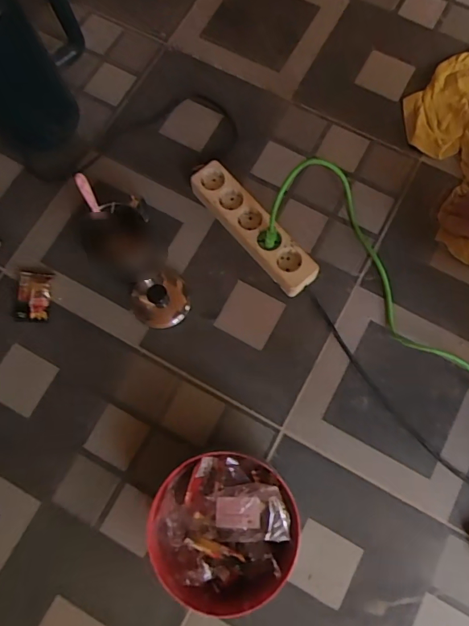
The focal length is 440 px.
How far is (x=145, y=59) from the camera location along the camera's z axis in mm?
762

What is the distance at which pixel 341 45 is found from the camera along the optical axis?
0.765 m

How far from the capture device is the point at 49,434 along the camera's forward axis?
2.012 feet

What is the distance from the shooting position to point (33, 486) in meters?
0.596

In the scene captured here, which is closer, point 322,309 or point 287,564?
point 287,564

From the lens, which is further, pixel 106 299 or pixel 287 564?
pixel 106 299

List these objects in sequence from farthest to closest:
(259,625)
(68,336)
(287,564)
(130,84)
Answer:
(130,84), (68,336), (259,625), (287,564)

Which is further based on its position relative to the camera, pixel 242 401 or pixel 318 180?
pixel 318 180

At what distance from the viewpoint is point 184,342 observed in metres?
0.650

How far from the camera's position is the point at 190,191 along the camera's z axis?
0.708 metres

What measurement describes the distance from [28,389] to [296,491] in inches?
15.94

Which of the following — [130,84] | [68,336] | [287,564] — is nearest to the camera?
[287,564]

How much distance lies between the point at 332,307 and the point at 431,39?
1.719 feet

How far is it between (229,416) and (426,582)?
333 millimetres

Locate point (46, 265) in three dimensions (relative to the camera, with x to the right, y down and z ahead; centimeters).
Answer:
(-28.6, -7.3, 66.7)

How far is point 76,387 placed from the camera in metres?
0.633

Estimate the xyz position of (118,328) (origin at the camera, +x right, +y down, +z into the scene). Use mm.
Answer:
(-174, 23, 655)

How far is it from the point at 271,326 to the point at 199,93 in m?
0.420

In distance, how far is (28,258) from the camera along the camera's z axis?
672 millimetres

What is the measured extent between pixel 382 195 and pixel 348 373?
0.293 metres

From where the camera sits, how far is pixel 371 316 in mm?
661

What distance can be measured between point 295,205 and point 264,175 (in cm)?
7.4

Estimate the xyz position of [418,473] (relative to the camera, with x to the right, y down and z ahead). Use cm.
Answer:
(25.7, 22.4, 61.0)
